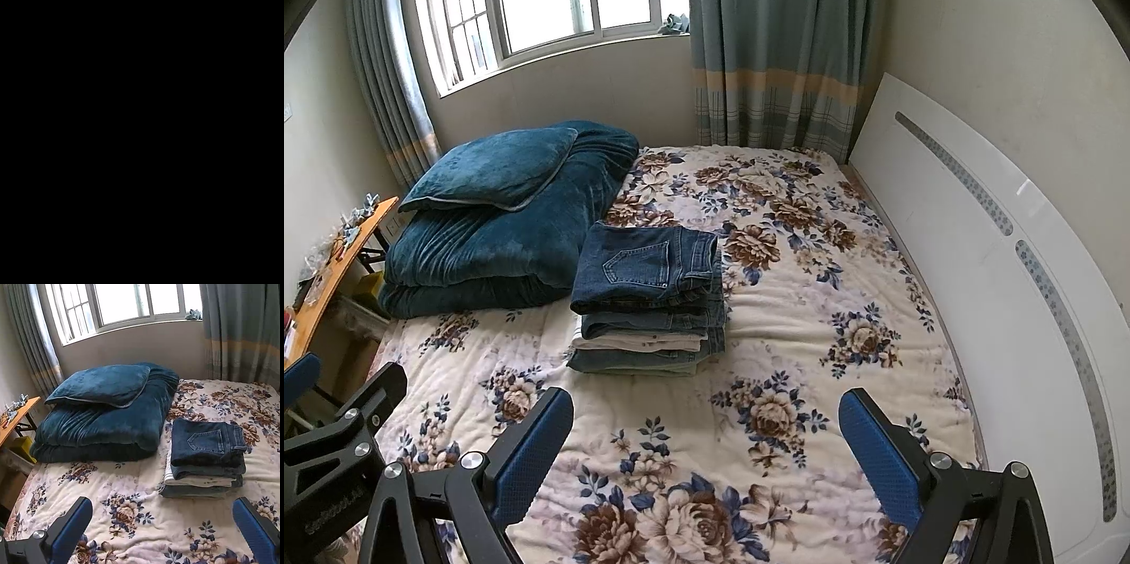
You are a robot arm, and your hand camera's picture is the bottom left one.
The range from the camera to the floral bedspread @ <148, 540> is 498 mm.
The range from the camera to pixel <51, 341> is 1528 mm.
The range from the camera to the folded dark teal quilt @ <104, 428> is 776 mm.
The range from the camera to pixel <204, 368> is 1392 mm.
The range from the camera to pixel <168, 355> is 1410 mm.
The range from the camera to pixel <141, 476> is 727 mm.
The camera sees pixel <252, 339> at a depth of 1037 mm.
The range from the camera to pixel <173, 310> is 1271 mm.
